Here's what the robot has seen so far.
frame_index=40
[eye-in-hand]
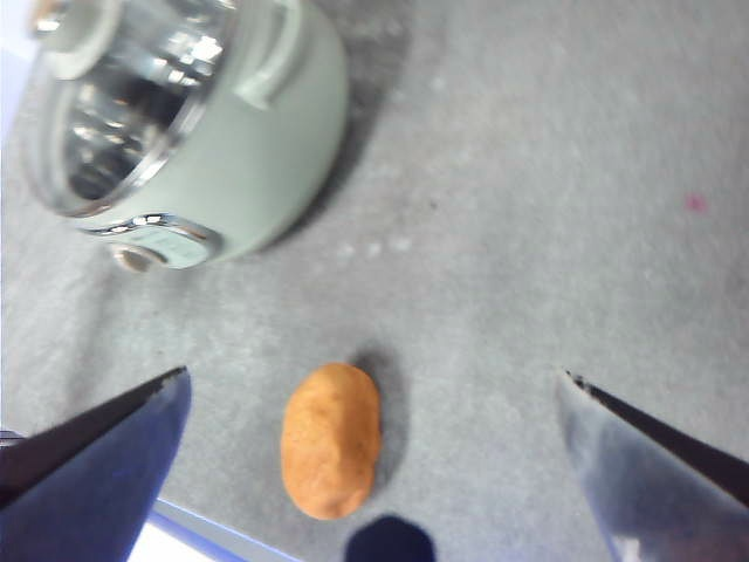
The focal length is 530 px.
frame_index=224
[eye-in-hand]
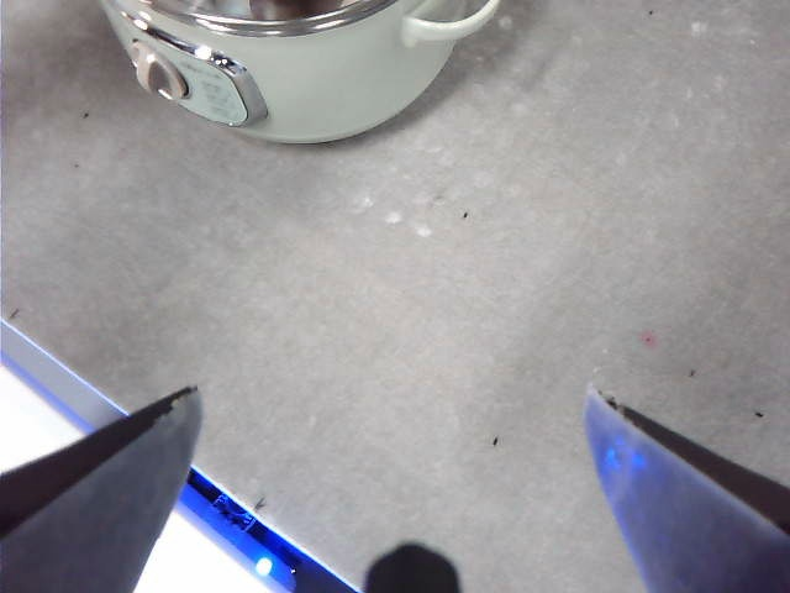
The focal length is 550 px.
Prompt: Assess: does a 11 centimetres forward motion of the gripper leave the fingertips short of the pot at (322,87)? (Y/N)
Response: Y

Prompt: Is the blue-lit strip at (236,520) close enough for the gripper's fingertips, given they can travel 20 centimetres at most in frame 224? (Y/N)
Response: Y

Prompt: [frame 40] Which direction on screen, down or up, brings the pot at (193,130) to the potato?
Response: down

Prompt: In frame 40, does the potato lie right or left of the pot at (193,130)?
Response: right

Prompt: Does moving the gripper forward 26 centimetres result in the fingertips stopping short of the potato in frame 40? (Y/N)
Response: N

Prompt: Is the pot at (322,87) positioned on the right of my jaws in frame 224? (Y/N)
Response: N

